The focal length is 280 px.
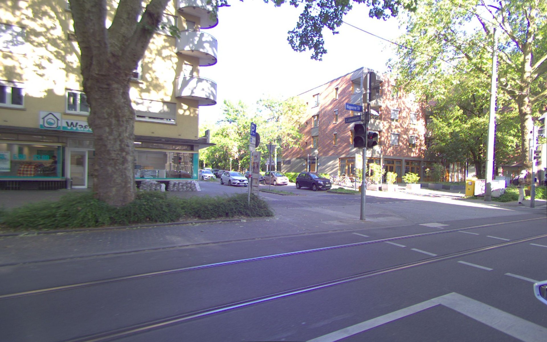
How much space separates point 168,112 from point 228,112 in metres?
36.9

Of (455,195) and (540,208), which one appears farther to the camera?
(455,195)

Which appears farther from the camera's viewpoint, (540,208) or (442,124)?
(442,124)

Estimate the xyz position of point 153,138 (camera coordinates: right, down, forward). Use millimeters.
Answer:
(-7313, -1982, 16875)

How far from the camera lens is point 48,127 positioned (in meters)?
14.4

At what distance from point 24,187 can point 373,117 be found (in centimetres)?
3313

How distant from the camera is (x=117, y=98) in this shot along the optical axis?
22.9 ft

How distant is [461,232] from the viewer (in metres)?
7.28

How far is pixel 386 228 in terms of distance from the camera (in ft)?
24.8

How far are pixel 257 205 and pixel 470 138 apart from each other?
38.7 metres

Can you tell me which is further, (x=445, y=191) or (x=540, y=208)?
(x=445, y=191)

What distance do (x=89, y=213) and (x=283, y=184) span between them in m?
24.6

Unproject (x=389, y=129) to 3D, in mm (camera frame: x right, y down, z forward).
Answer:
(14878, -5427, 36486)

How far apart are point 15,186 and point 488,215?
2163cm

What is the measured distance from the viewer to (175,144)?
70.6 ft

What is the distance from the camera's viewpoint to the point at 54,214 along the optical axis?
6518 millimetres

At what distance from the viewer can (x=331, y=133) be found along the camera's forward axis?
1515 inches

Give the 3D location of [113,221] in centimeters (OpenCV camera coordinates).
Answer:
(-401, 115, 695)

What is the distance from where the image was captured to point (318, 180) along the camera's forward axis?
24762 mm

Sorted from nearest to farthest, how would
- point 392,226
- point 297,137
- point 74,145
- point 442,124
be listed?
point 392,226
point 74,145
point 442,124
point 297,137

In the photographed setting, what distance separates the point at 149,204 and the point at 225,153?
56.8 metres

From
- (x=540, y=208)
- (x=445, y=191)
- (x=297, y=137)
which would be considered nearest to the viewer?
(x=540, y=208)

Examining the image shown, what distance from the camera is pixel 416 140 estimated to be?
39.1 m
